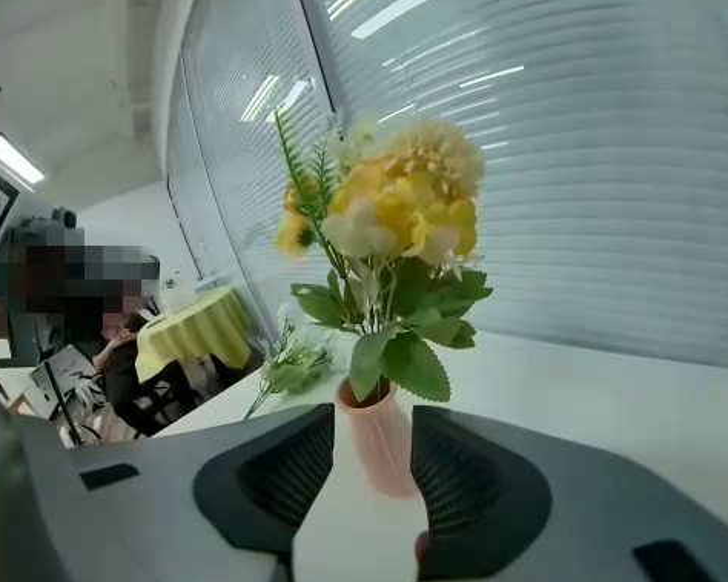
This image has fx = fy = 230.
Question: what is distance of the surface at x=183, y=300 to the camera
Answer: 160.9 centimeters

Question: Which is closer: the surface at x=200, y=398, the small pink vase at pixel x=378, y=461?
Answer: the small pink vase at pixel x=378, y=461

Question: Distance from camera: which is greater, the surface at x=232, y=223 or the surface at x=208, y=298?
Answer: the surface at x=208, y=298

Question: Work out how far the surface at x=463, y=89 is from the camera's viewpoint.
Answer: 25.6 centimeters

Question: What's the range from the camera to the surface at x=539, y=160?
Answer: 23.6 centimeters

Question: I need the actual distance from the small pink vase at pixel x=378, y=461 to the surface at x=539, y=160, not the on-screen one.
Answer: 38.8 centimeters

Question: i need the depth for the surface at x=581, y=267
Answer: 24.9 centimeters

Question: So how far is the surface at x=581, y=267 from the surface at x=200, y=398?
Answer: 242.9 centimeters

